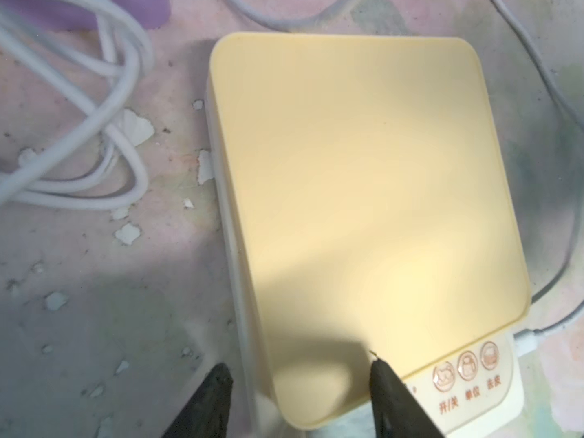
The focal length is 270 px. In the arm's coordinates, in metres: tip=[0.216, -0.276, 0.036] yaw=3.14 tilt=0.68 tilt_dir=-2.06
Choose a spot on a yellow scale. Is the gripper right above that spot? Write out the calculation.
Yellow scale: pixel (374, 250)
Where the gripper would land: (299, 365)
Error right in the image ≈ 0.027 m
Error up in the image ≈ 0.037 m
Image right, in the arm's axes = (cos(yaw), sin(yaw)) = (cos(3.14), sin(3.14)) = (-1.000, 0.002)
Image up, in the arm's axes = (-sin(yaw), cos(yaw)) = (-0.002, -1.000)
Move = error right · image right + error up · image up = 0.027 · (-1.000, 0.002) + 0.037 · (-0.002, -1.000) = (-0.027, -0.037) m
New position = tip + move = (0.216, -0.276) + (-0.027, -0.037) = (0.189, -0.313) m
Distance to move = √((-0.027)² + (-0.037)²) = 0.046 m
Lined up (within 0.02 m)? 0.046 ≥ 0.02, so no
